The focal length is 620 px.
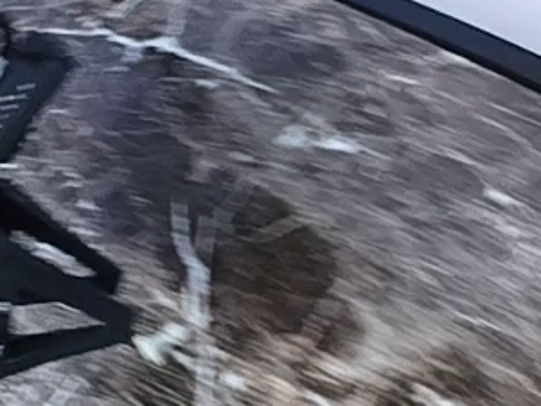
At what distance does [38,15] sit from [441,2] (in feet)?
1.13

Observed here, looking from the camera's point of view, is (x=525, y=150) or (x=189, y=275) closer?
(x=525, y=150)

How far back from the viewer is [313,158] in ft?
1.14

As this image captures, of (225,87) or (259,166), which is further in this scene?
(225,87)

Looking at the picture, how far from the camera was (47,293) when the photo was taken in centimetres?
24.0

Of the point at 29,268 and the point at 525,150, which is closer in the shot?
the point at 29,268

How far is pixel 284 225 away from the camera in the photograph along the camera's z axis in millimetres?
335

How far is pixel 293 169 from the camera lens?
34.8cm

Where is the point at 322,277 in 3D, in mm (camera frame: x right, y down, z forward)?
(27, 38, 315)

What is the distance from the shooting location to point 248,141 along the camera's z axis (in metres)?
0.37

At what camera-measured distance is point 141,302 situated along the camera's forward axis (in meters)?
0.34

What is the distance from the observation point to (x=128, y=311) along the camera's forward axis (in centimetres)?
26.8

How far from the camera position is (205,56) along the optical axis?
40.9cm

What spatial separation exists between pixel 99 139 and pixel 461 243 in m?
0.25

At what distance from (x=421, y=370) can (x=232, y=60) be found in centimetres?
23.2

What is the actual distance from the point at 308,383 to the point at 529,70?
0.730 ft

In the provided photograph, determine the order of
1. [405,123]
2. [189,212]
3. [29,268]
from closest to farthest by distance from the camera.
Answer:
[29,268] < [405,123] < [189,212]

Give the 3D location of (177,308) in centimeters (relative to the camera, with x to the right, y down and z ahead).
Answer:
(-5.1, 5.8, 33.4)

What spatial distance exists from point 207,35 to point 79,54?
11.1 centimetres

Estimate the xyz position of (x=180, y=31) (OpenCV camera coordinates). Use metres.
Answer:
(-0.065, -0.123, 0.429)

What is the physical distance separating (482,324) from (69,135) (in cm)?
30.2

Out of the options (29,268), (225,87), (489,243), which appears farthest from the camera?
(225,87)

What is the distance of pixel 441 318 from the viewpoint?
0.28 metres
